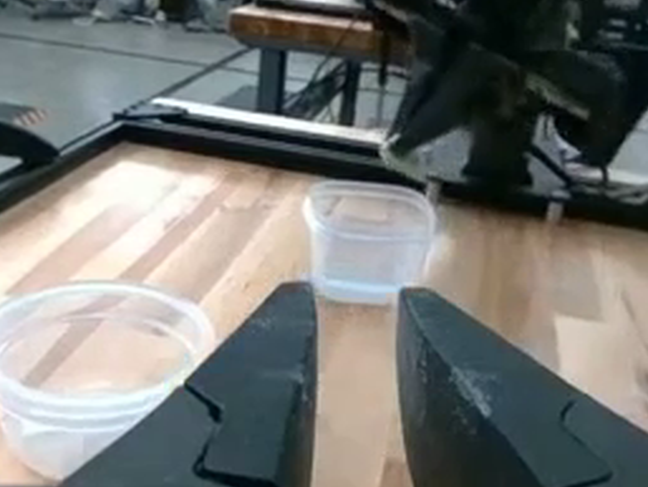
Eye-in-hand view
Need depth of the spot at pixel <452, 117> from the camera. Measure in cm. 50.3 cm
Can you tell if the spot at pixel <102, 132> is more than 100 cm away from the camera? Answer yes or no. no
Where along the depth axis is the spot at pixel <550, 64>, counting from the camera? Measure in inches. 18.3 in
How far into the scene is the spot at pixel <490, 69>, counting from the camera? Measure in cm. 48.6 cm
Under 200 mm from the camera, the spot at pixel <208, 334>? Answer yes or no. no
